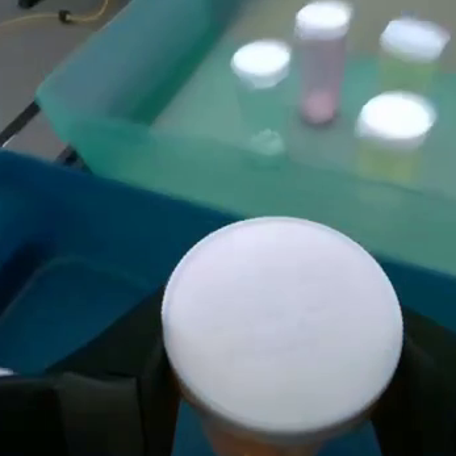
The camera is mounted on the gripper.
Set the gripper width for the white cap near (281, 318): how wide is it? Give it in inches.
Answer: around 1.7 in
